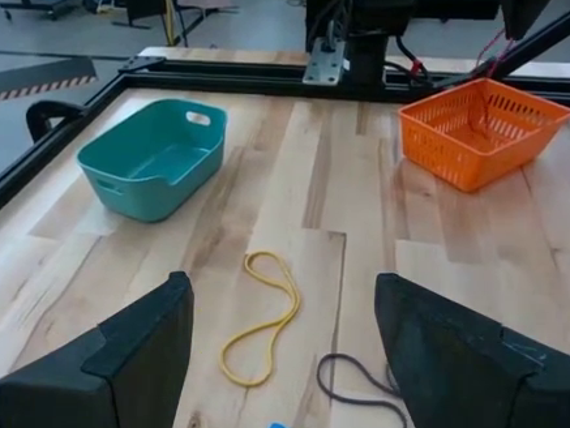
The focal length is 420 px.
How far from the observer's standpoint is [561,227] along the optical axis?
41.5cm

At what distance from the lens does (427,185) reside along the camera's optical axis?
46.4 cm

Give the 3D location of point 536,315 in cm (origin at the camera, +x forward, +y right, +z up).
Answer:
(33.8, 19.1, -7.7)

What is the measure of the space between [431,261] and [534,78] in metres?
0.414

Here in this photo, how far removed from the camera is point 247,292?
347 millimetres

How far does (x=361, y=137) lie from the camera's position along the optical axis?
0.539 meters

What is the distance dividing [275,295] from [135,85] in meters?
0.466

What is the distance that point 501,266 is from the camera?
14.79 inches

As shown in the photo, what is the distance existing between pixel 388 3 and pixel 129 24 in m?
3.884

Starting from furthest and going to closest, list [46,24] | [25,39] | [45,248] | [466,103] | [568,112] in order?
1. [46,24]
2. [25,39]
3. [466,103]
4. [568,112]
5. [45,248]

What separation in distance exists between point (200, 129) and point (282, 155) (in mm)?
102

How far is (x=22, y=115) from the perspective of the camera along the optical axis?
2461 millimetres

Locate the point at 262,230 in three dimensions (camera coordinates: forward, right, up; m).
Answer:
(0.406, -0.022, -0.016)

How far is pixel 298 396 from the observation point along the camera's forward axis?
28.2cm

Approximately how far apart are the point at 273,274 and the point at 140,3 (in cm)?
352.9

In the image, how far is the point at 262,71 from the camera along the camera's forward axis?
0.668m

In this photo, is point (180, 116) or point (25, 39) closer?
point (180, 116)

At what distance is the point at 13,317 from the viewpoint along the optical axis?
32.1cm

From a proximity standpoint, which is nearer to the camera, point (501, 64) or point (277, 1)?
point (501, 64)

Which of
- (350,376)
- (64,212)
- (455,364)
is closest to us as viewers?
(455,364)

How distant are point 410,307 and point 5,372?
314mm

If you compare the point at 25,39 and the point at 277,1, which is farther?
the point at 277,1

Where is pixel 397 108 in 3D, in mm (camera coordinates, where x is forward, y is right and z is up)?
(598, 152, 144)
